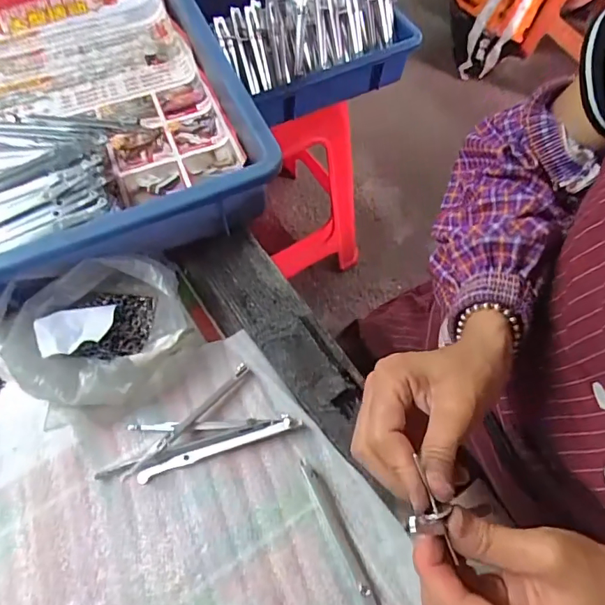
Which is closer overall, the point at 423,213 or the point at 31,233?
the point at 31,233

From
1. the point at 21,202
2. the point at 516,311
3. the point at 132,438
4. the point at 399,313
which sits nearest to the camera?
the point at 516,311

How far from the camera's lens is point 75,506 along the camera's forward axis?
0.33 metres

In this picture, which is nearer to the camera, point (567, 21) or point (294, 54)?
point (294, 54)

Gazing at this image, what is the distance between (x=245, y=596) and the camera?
310 millimetres

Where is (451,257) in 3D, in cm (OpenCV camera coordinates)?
(11.1, -3.3, 35.3)

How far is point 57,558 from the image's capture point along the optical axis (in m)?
0.32

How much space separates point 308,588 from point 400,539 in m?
0.07

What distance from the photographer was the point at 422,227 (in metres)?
1.16

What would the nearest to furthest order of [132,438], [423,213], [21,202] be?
[132,438] < [21,202] < [423,213]

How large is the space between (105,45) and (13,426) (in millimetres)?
407

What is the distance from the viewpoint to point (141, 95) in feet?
1.66

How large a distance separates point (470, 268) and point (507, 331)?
0.191ft

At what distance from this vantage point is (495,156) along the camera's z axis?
37.6cm

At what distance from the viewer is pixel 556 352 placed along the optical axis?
1.118ft

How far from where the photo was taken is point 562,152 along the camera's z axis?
1.122 feet

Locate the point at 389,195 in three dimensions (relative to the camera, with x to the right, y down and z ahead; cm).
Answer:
(21.9, -26.9, 120.3)

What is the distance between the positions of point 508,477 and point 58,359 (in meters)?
0.37

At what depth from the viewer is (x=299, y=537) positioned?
1.071 feet

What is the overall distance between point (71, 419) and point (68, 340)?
0.06m

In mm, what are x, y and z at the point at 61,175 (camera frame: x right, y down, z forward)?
(-208, -109, 421)

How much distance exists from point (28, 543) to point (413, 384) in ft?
0.91

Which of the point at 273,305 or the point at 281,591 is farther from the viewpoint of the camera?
the point at 273,305
